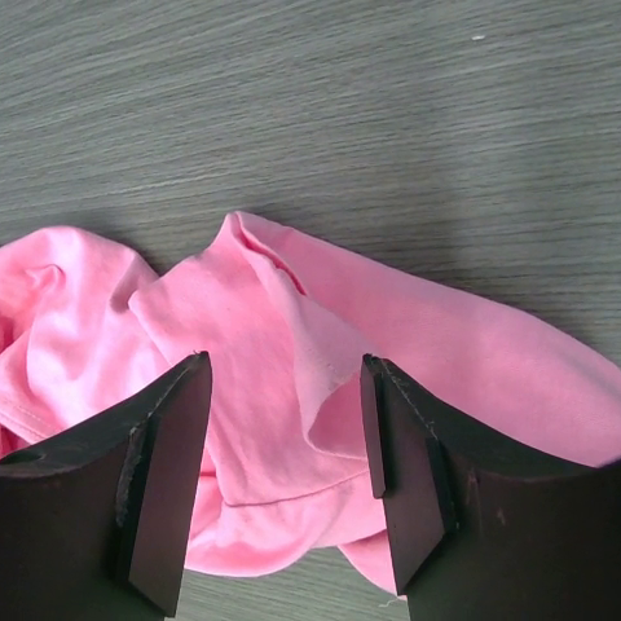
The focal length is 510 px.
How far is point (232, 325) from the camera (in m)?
0.219
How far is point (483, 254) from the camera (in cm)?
20.0
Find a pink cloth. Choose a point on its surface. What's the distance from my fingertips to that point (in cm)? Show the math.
Where the fingertips would meet: pixel (286, 371), depth ≈ 14.9 cm
Pink cloth: pixel (13, 342), depth ≈ 27.5 cm
Forward = object depth - fingertip depth = 27.5 - 14.9 = 12.6 cm
Right of the fingertips ≈ -15.1 cm
Down from the fingertips ≈ 0.0 cm
Straight-line distance = √(forward² + right² + down²) = √(12.6² + (-15.1)² + 0.0²) = 19.7 cm
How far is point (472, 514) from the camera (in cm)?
6.4
